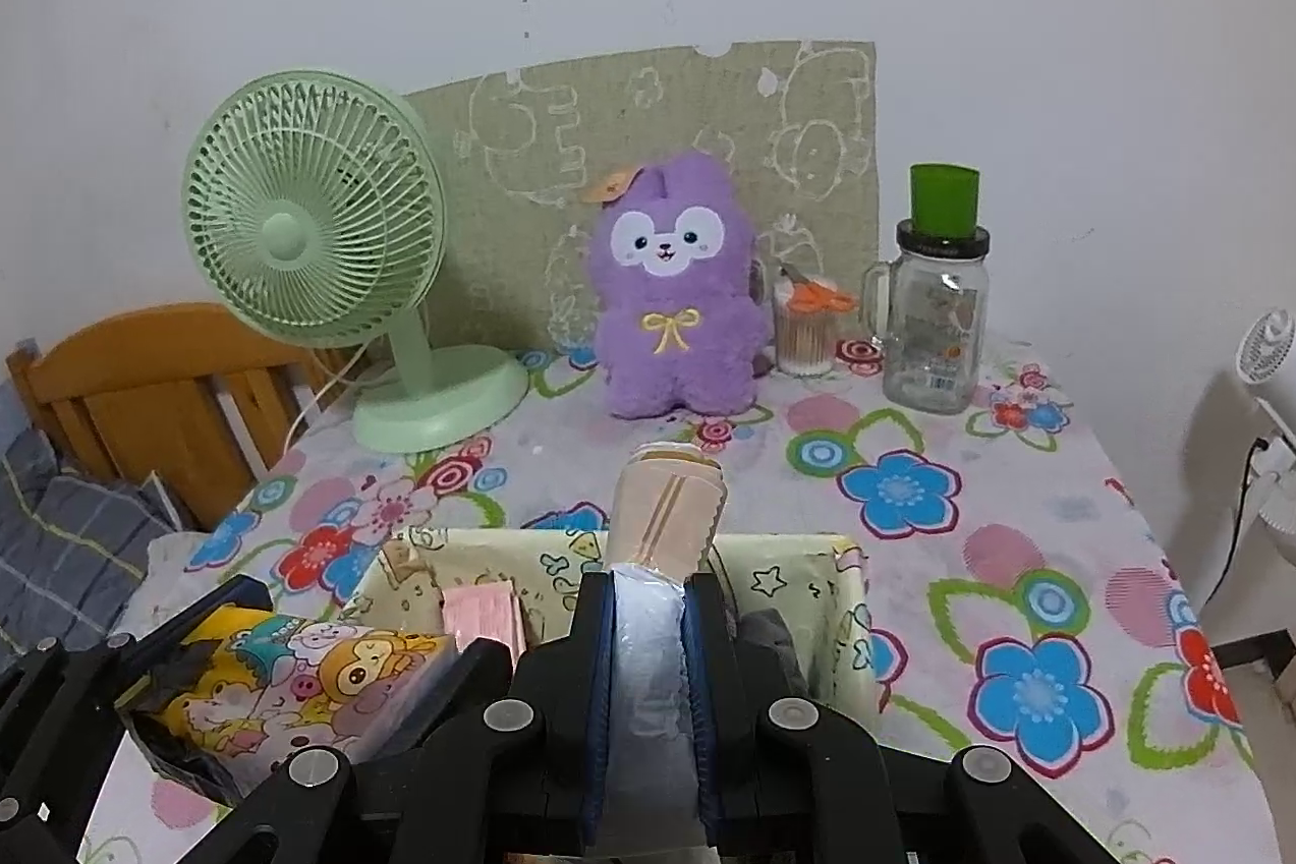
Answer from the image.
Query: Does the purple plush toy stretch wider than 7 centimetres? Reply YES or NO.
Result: YES
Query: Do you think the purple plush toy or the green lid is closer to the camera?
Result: the green lid
